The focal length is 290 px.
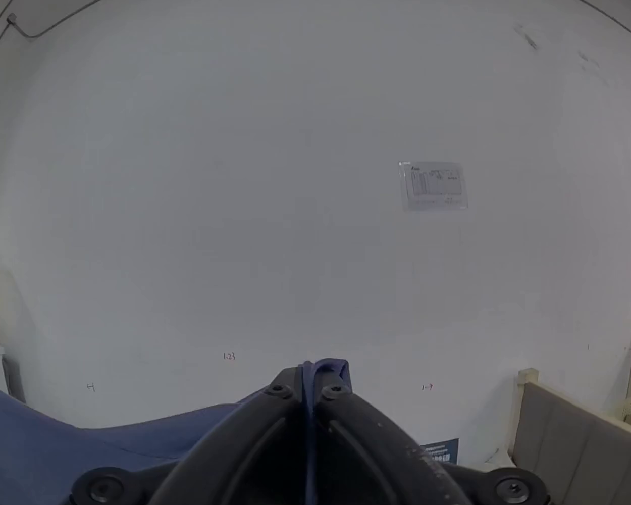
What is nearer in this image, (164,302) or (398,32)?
(164,302)

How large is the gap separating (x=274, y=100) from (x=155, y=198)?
0.53 metres

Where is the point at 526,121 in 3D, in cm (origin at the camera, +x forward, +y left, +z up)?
(85.0, -82.9, 50.8)

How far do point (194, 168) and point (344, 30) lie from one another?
0.80 metres

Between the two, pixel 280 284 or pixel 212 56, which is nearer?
pixel 280 284

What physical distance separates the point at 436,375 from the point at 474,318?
212mm

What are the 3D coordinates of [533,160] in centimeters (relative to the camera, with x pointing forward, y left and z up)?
(83.4, -81.8, 34.0)

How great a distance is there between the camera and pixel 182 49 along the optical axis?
0.94 metres

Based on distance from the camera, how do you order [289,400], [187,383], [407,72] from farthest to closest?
[407,72], [187,383], [289,400]

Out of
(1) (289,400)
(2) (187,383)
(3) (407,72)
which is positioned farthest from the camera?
(3) (407,72)

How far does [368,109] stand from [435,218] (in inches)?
16.80

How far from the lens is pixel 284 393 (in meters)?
0.09

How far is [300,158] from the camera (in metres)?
0.87

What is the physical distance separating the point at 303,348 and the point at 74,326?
92.8 cm

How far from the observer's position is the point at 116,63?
0.97 m

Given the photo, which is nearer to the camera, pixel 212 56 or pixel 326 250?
pixel 326 250

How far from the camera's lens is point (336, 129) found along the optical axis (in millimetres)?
875

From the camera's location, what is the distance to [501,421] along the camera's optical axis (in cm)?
74.4

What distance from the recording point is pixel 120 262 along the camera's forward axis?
2.850 ft

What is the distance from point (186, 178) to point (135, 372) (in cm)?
70.5

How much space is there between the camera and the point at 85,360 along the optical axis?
33.04 inches

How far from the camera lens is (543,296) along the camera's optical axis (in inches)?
30.89

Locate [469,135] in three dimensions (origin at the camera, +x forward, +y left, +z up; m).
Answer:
(0.855, -0.539, 0.406)
